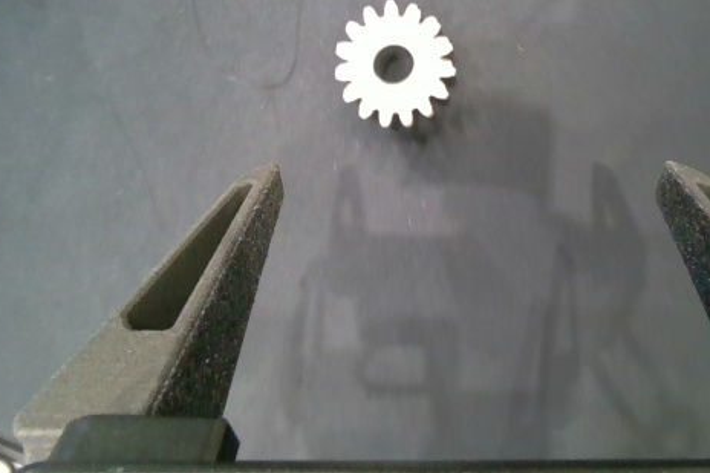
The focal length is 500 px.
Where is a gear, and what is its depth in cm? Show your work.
Location: (395, 52)
Edge pixels: (341, 63), (452, 63)
Span in the image = 452 - 341 = 111 px
Physical span ≈ 3.9 cm
Depth = focal length * physical span / span in the image = 500 * 3.9 / 111 = 17.6 cm
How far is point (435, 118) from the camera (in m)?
0.200
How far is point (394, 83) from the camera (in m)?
0.190
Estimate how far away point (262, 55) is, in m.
0.202
